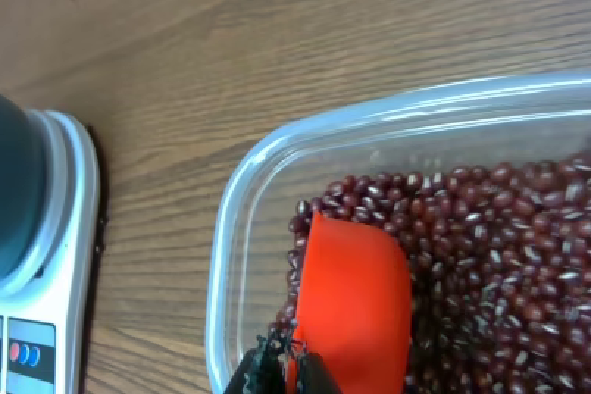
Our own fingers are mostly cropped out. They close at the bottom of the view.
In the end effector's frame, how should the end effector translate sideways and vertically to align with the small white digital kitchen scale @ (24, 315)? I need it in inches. 7.7 in to the left, 5.7 in down.
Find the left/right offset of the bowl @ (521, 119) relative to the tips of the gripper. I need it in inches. 2.5 in to the right.
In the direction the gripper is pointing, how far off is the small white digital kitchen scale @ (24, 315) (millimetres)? 202 mm.
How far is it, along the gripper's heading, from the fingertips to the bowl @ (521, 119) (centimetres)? 5.9 cm.
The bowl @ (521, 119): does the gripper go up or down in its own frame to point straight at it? Up.
